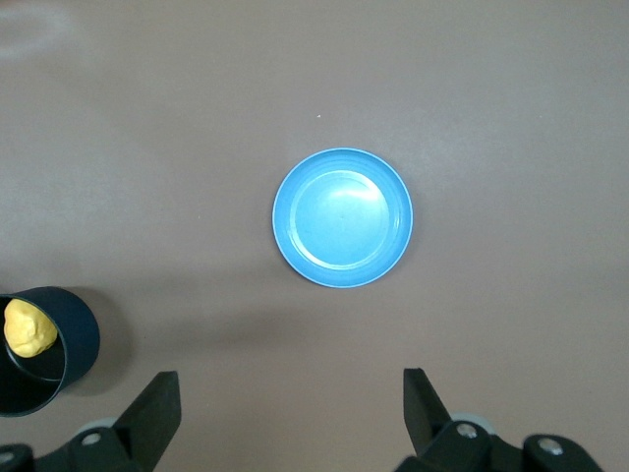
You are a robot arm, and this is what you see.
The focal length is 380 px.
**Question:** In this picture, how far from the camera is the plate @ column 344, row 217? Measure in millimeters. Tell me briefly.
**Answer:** The distance from the camera to the plate @ column 344, row 217 is 549 mm.

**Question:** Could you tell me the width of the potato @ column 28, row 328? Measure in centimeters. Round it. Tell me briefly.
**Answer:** The breadth of the potato @ column 28, row 328 is about 8 cm.

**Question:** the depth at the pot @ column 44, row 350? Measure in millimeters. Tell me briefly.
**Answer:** The pot @ column 44, row 350 is at a depth of 564 mm.

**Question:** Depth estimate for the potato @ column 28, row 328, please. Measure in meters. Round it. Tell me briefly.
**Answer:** The potato @ column 28, row 328 has a depth from the camera of 0.54 m.

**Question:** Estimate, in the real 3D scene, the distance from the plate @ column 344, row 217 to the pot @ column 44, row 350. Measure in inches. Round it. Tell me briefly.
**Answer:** The distance from the plate @ column 344, row 217 to the pot @ column 44, row 350 is 19 in.

